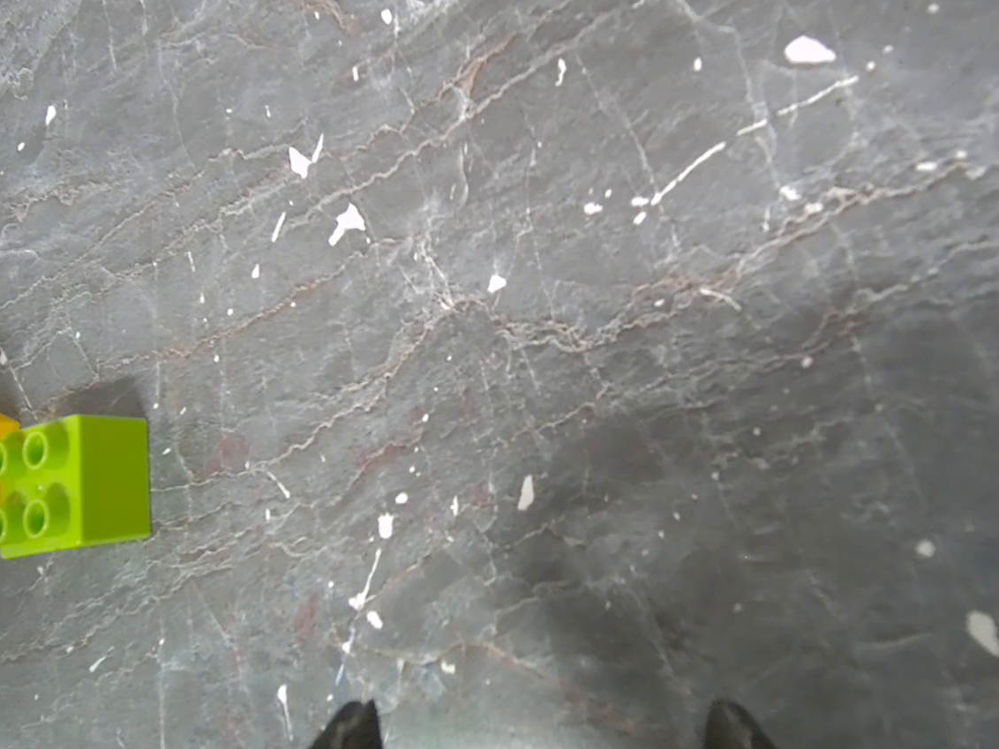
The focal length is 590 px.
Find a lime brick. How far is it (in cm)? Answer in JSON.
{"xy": [71, 468], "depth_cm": 15.2}
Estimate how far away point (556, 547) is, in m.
0.13
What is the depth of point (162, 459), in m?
0.17
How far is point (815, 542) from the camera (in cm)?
11.0
